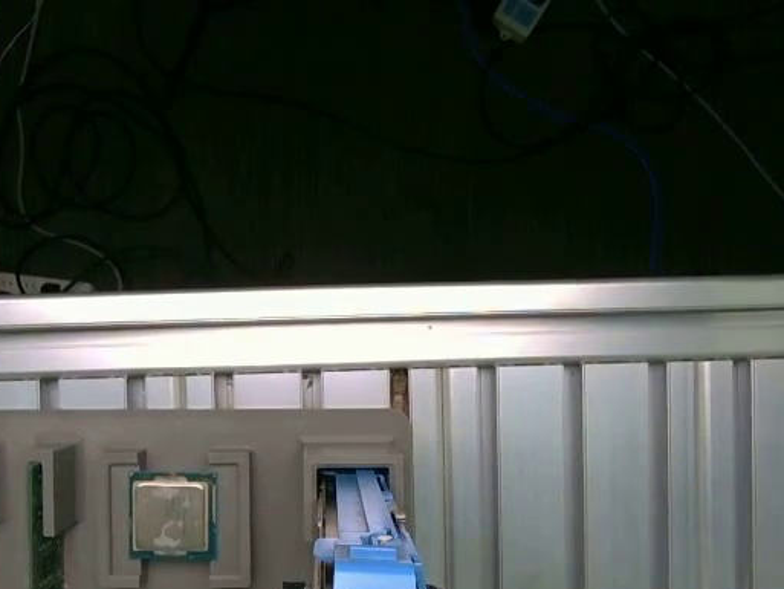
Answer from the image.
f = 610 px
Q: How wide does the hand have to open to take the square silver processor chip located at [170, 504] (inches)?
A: 1.3
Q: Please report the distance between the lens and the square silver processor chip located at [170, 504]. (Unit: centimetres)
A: 25.6
